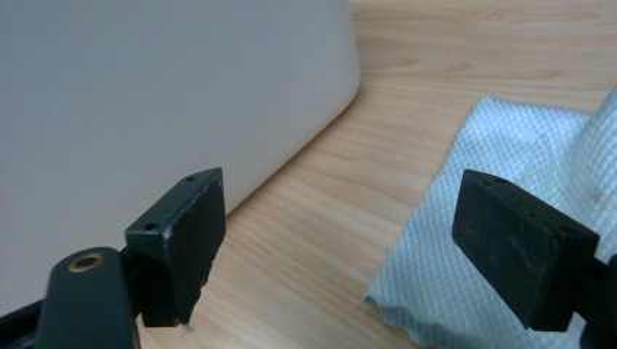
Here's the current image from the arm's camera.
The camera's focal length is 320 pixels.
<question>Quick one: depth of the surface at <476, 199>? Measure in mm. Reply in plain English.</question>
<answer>Its depth is about 87 mm.</answer>
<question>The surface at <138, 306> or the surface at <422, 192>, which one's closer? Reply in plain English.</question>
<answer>The surface at <138, 306> is closer.</answer>
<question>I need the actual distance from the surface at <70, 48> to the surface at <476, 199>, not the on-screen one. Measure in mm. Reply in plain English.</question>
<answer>The distance is about 135 mm.</answer>
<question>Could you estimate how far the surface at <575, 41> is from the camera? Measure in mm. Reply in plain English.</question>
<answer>I'd estimate 193 mm.</answer>
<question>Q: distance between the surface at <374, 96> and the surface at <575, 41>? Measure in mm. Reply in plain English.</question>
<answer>Approximately 124 mm.</answer>
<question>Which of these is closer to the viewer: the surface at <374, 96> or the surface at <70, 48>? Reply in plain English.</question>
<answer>The surface at <70, 48>, it seems.</answer>
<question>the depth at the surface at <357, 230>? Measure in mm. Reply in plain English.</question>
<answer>Looks like 165 mm.</answer>
